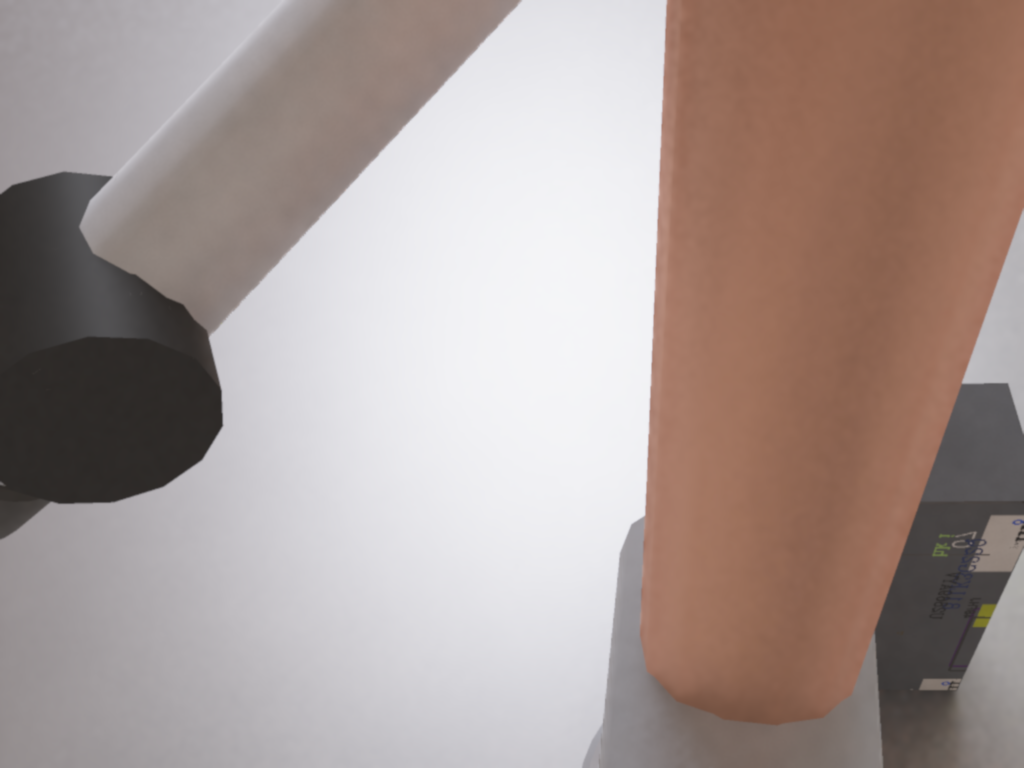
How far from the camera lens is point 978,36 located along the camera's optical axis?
0.189 m

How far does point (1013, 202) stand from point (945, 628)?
1.210 feet

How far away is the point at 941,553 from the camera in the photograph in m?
0.502

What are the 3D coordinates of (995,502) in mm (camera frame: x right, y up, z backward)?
(196, -48, -473)

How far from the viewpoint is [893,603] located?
53.5 cm

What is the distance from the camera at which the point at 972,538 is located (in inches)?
19.38

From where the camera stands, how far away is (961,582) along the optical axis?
20.43 inches

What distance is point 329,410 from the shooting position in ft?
2.474

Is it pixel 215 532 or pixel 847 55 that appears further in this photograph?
pixel 215 532

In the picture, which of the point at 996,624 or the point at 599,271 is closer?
the point at 996,624

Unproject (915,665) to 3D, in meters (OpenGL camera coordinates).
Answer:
(0.201, -0.140, -0.579)

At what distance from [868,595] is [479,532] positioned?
1.211 feet

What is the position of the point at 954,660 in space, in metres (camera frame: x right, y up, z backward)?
(0.218, -0.136, -0.573)

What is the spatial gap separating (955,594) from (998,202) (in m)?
0.346

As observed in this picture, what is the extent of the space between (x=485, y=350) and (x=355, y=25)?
45.9 centimetres

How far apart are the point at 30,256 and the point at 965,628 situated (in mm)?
443

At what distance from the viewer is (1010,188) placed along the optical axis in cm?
22.5

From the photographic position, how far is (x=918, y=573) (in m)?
0.515

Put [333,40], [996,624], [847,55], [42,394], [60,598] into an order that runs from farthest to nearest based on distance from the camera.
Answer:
[60,598] > [996,624] > [333,40] > [42,394] > [847,55]

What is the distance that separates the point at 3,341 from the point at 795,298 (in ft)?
0.652

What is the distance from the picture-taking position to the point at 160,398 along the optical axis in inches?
12.48

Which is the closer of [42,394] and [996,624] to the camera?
[42,394]

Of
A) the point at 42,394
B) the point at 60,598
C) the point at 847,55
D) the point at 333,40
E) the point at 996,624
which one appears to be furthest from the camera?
the point at 60,598
